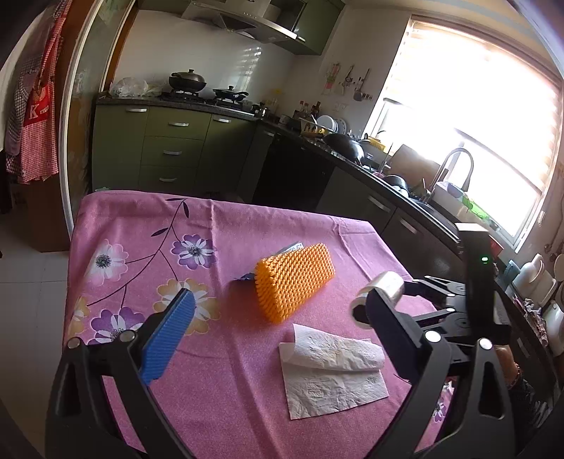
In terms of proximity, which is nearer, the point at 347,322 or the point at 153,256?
the point at 153,256

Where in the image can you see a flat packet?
(291, 247)

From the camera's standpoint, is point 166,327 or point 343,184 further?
point 343,184

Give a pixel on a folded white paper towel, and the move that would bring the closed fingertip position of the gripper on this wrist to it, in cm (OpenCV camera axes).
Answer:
(331, 371), offset (5.6, 11.3, 6.1)

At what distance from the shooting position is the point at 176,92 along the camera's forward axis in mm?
1302

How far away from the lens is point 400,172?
1.205m

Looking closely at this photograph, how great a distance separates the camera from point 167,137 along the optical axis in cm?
126.5

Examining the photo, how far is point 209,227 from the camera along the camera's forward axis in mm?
315

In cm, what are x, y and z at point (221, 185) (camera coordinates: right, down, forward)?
(-48.8, -39.2, 176.3)

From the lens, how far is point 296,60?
1.769 m

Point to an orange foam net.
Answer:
(296, 279)

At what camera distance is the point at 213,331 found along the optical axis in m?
0.192

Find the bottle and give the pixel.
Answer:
[382, 288]

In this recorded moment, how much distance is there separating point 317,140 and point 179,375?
4.455ft

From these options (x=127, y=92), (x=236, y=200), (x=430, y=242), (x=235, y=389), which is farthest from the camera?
(x=236, y=200)

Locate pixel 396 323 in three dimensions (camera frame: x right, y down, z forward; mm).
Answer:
(49, 38, 76)

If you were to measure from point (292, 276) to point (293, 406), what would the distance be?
144 mm

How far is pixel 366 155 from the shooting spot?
1328 mm

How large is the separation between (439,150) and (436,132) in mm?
128

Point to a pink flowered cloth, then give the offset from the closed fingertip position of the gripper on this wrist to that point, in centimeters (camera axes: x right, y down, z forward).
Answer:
(141, 226), offset (-19.7, -4.3, 13.4)

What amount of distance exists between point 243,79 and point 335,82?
2.841ft

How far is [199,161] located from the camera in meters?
1.516

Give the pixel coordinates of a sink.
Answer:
(432, 210)
